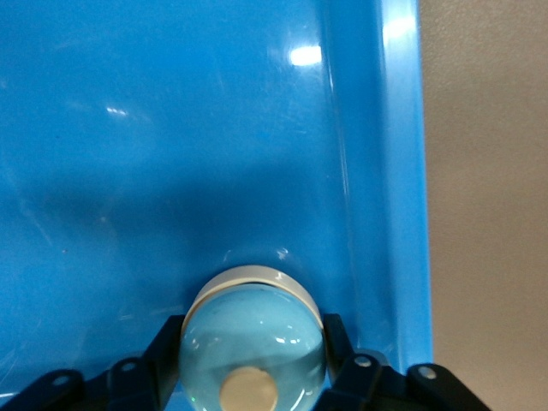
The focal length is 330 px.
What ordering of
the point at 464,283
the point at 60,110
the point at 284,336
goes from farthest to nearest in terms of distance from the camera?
the point at 464,283 > the point at 60,110 > the point at 284,336

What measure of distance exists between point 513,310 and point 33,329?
0.789 feet

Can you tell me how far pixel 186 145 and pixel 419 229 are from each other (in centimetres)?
9.9

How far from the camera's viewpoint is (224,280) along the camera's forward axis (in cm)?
13.7

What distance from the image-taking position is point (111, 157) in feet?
0.47

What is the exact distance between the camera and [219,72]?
0.438ft

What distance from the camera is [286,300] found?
4.94 inches

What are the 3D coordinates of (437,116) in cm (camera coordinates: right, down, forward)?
(6.9, -3.8, 14.1)

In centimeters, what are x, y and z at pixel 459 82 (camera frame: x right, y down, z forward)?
(7.7, -5.2, 13.7)

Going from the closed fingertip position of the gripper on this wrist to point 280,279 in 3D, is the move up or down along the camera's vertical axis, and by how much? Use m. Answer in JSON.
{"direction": "up", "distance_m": 0.029}

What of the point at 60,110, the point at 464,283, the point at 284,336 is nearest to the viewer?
the point at 284,336

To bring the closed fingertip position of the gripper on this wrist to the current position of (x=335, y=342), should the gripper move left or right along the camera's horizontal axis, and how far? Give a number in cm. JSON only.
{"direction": "right", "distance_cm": 3.4}

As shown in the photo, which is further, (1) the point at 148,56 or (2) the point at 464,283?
(2) the point at 464,283

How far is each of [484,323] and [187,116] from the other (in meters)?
0.17

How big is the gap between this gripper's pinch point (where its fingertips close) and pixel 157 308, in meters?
0.05

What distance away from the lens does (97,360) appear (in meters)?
0.17

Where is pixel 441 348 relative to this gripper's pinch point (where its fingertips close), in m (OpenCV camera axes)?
(0.096, 0.013, 0.006)

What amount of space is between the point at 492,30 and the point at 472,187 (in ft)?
0.21

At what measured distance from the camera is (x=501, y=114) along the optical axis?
14.0 centimetres

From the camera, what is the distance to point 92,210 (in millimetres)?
150

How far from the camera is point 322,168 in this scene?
0.14 meters

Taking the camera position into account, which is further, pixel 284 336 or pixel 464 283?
pixel 464 283

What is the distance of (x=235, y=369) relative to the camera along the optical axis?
113 mm

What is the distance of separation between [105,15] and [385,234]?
0.14 meters

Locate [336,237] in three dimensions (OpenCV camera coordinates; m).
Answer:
(0.028, 0.014, 0.150)

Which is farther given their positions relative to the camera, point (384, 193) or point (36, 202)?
point (36, 202)

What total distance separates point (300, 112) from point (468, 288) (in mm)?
118
